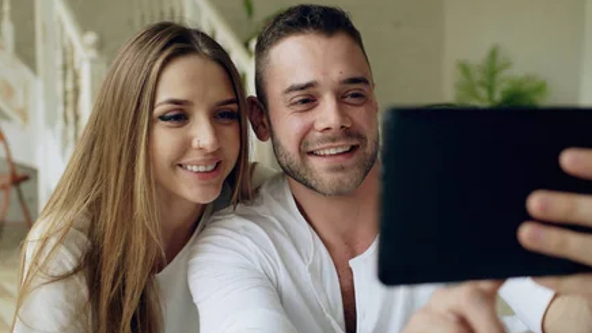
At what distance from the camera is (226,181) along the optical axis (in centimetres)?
143

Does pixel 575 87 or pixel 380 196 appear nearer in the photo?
pixel 380 196

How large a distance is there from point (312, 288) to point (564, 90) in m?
5.17

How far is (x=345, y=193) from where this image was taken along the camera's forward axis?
1297 millimetres

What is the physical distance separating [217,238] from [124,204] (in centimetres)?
18

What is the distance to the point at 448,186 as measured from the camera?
0.53 metres

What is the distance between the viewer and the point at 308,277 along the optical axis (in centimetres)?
123

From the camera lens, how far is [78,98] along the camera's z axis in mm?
3935

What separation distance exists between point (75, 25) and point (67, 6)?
0.64 feet

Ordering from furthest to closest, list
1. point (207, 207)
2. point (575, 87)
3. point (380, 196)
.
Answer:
point (575, 87)
point (207, 207)
point (380, 196)

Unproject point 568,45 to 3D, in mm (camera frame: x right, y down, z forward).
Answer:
(2270, -1007, 5732)

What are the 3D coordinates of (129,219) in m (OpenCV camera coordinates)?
(-0.30, 0.09, 1.22)

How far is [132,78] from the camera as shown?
1.23 meters

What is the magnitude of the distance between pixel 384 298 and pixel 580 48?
5.14m

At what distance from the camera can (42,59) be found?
4.01 m

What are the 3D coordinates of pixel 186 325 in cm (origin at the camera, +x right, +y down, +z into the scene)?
(-21, 31, 134)

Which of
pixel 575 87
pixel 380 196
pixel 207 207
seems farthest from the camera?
pixel 575 87

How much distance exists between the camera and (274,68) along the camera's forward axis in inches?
51.1

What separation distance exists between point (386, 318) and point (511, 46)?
543cm

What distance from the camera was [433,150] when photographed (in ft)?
1.73

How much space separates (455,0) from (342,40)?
19.5ft
